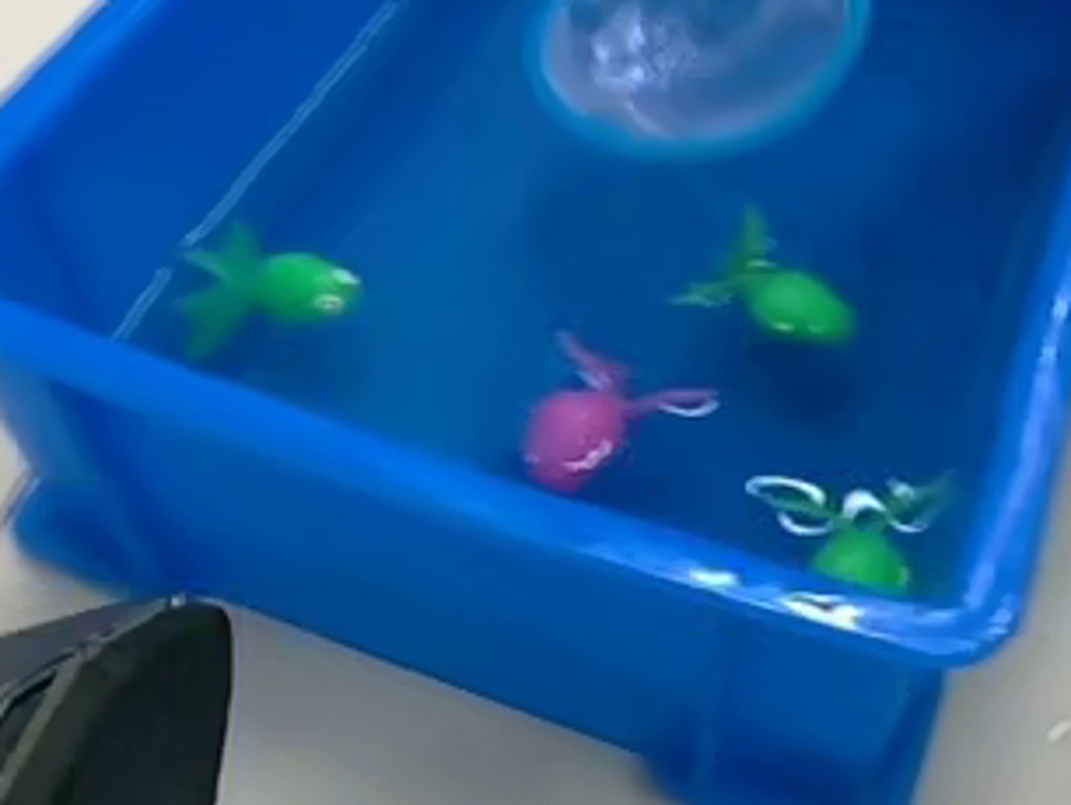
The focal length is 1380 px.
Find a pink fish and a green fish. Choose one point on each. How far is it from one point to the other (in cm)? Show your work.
Pink fish: pixel (575, 432), depth ≈ 24.4 cm
Green fish: pixel (257, 285), depth ≈ 26.6 cm
Difference in the image plane ≈ 7.0 cm
Depth difference = 26.6 − 24.4 = 2.2 cm
Straight-line distance = √(difference in the image plane² + depth difference²) = √(7.0² + 2.2²) = 7.3 cm
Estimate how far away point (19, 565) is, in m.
0.249
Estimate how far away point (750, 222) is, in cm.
26.3
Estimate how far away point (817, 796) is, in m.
0.220
